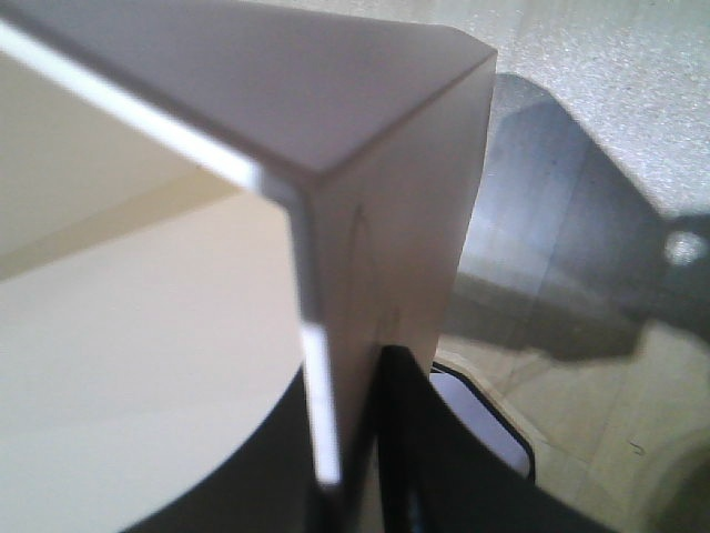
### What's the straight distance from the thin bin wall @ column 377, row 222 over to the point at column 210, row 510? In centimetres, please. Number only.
4.6

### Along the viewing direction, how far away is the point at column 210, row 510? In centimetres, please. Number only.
6.3

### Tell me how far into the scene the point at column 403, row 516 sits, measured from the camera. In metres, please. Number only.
0.083

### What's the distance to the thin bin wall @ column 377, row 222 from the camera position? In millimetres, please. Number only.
87

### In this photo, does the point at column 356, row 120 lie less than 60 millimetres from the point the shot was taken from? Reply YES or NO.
NO

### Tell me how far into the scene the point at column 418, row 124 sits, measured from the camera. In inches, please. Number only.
3.8

